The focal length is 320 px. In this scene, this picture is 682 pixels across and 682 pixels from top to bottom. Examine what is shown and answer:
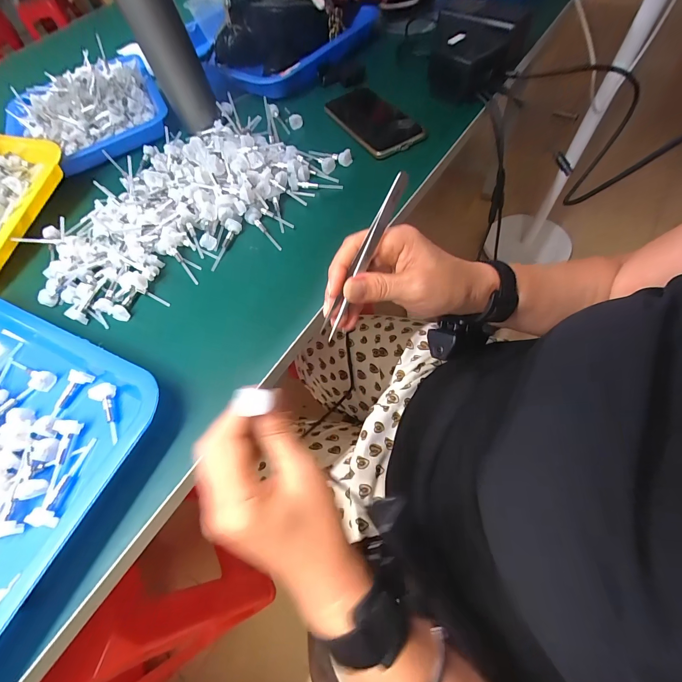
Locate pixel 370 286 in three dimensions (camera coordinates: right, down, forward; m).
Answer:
(0.021, -0.040, 0.234)

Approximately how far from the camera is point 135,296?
35.3cm

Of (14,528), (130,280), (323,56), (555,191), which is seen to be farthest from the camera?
(555,191)

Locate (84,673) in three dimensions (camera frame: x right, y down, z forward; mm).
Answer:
(-343, 444, 427)

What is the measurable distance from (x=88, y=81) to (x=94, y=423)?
0.587m

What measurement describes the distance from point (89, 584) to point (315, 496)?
0.599 feet

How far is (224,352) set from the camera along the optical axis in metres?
0.325

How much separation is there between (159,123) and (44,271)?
28.8cm

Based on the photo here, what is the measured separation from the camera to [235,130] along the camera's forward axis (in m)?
0.435

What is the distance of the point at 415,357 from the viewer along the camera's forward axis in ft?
1.626

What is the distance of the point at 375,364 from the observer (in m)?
0.526

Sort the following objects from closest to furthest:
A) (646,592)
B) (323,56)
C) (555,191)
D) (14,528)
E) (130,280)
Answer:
1. (646,592)
2. (14,528)
3. (130,280)
4. (323,56)
5. (555,191)

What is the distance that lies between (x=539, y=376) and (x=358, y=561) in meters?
0.218

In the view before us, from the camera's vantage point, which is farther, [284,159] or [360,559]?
[284,159]

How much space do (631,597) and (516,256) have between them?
3.992 ft

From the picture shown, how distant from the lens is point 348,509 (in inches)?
15.92

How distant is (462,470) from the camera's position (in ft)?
1.072

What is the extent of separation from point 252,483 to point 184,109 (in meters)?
0.556

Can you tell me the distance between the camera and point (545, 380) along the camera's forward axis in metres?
0.281

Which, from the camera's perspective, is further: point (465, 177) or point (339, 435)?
point (465, 177)

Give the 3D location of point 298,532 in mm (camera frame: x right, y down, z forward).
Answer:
(-24, 108, 179)

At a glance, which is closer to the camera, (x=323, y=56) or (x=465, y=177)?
(x=323, y=56)

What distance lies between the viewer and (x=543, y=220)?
45.10 inches
